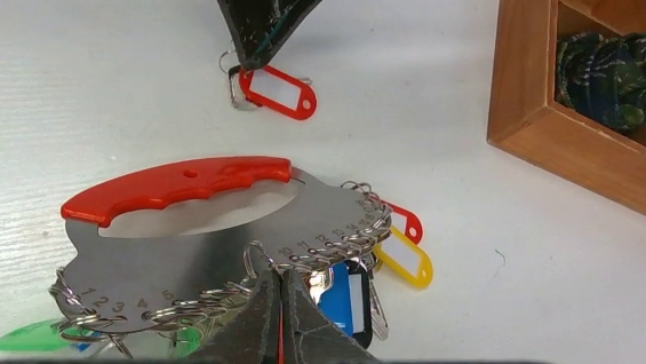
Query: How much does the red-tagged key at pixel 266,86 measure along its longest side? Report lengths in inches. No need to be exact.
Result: 2 inches
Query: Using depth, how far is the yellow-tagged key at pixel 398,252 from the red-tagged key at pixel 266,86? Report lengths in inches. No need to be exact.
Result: 5 inches
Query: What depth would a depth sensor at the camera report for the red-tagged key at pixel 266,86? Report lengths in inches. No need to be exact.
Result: 10 inches
